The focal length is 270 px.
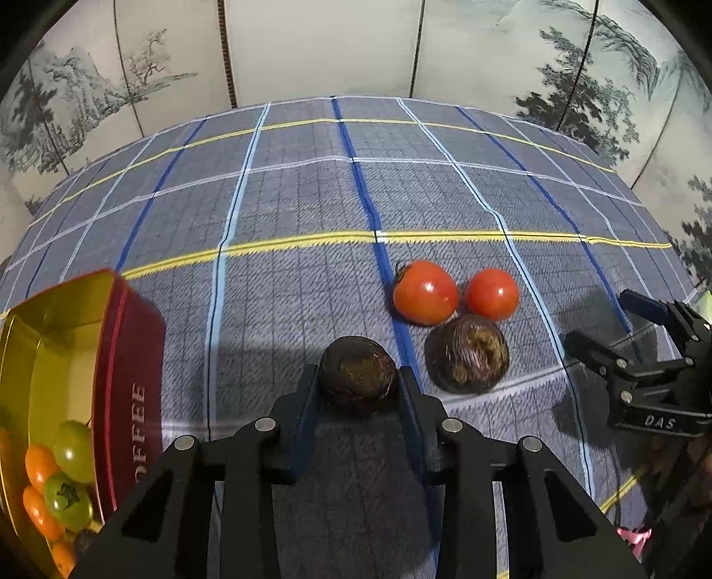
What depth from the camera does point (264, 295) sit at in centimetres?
14.9

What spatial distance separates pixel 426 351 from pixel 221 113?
455 mm

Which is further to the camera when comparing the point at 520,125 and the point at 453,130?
the point at 520,125

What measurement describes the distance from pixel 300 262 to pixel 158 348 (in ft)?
0.33

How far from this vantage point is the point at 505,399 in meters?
0.12

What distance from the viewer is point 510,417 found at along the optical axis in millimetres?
117

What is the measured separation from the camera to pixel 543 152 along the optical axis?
0.31 m

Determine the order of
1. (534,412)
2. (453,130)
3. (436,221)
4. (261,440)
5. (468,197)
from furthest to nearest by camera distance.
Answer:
(453,130) > (468,197) > (436,221) > (534,412) > (261,440)

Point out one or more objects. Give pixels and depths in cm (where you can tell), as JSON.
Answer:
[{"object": "dark brown water chestnut", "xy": [359, 372]}, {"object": "plaid-cloth worktop", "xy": [289, 201], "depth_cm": 19.4}]

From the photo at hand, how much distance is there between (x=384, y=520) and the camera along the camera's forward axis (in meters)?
0.09

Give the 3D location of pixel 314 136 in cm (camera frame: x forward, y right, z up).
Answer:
(25.8, -4.6, 18.1)

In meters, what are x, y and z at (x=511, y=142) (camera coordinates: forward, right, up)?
(0.303, 0.226, 0.232)

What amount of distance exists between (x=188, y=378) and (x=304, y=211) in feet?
0.44

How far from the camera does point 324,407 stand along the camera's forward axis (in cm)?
11.7

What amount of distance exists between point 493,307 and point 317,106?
365 millimetres

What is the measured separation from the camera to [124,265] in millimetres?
159

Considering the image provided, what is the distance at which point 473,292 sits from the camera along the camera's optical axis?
0.14m

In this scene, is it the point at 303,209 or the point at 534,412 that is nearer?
the point at 534,412
